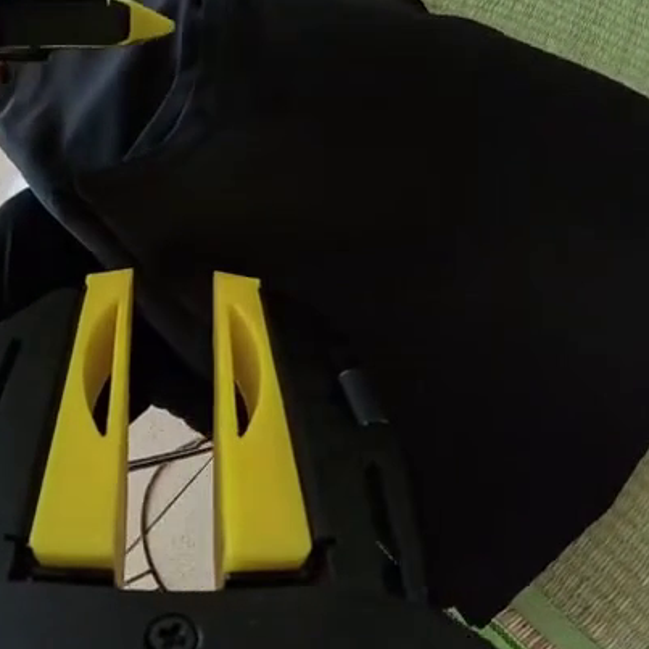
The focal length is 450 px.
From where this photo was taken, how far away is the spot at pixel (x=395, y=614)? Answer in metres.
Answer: 0.054 metres
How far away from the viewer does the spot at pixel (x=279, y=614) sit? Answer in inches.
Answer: 2.0 inches
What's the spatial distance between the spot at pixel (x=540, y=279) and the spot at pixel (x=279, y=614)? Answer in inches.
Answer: 7.6 inches
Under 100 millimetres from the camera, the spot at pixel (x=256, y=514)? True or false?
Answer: true
